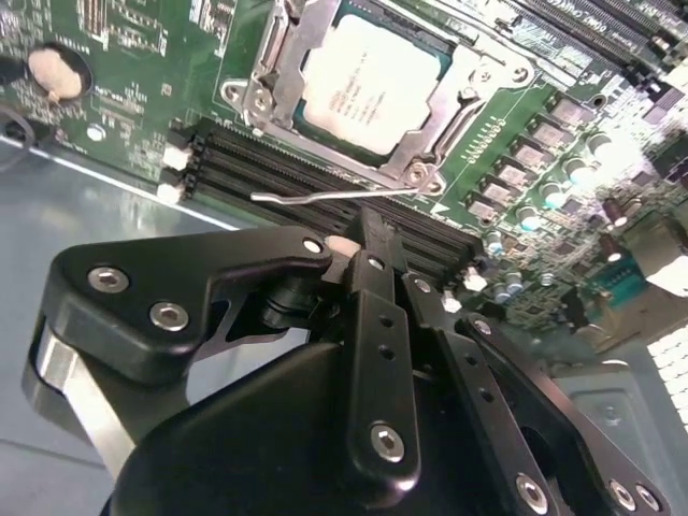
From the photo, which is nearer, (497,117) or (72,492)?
(72,492)

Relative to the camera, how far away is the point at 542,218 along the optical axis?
0.656 feet

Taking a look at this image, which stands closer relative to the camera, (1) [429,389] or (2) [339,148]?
(1) [429,389]

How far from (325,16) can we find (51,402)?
13.5 cm

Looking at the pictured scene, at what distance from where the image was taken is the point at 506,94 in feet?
0.528

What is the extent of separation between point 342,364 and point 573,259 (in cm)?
18.0

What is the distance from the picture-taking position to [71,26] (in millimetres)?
161

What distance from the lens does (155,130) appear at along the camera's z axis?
0.620ft

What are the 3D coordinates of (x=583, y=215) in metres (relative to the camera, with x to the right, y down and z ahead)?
(0.112, -0.019, 0.196)

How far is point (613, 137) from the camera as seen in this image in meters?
0.168

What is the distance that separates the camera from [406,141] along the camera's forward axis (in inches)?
6.72

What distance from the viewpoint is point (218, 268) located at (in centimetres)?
8.6

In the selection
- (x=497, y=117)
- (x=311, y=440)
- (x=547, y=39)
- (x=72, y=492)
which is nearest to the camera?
(x=311, y=440)

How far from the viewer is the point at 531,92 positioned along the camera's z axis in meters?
0.160

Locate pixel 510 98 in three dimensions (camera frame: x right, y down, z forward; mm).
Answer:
(64, -60, 162)

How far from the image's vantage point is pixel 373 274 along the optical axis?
11.6 centimetres

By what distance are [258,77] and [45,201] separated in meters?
0.107

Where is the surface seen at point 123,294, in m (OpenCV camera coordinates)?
(-0.036, 0.006, 0.069)

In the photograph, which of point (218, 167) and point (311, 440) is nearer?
point (311, 440)

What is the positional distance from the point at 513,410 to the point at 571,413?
1.2 centimetres

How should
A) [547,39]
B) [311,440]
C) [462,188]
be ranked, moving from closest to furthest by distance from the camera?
[311,440]
[547,39]
[462,188]

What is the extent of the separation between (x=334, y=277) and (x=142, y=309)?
56mm

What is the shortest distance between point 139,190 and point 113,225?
2.6 cm
